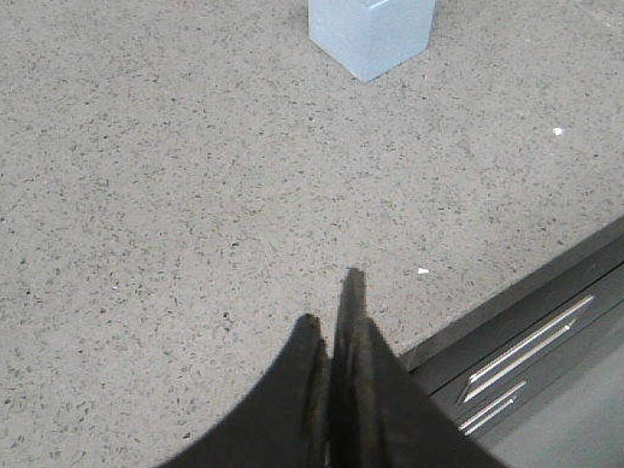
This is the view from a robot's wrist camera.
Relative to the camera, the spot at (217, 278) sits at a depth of 31.3 centimeters.
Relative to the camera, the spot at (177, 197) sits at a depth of 34.3 centimeters.
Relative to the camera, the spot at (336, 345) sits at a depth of 12.5 centimeters.
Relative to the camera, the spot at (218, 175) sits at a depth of 35.2 centimeters.
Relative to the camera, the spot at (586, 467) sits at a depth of 110.3 centimeters.
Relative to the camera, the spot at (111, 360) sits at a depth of 28.9 centimeters.
